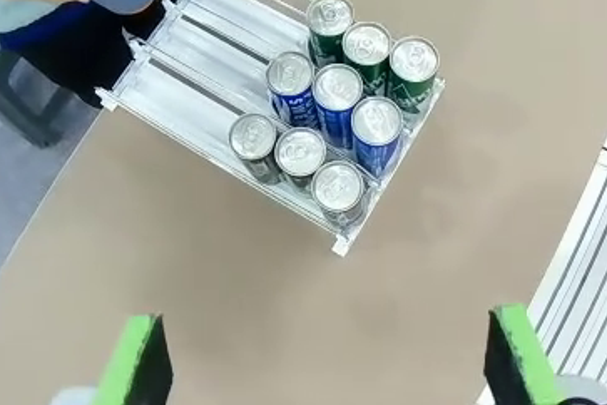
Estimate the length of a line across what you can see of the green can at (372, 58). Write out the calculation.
Actual size ≈ 4.5 cm
Edges: (345, 58), (388, 58)
Size in the image = 388 - 345 = 43 px
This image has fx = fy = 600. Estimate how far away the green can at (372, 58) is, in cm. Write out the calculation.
Distance = focal length · actual size / size in the image = 600 · 4.5 / 43 = 62.8 cm
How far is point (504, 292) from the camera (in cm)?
67.1
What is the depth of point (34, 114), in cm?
160.4
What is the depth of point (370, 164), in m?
0.656
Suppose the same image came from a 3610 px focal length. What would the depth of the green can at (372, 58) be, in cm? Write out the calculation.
Distance = focal length · actual size / size in the image = 3610 · 4.5 / 43 = 377.8 cm
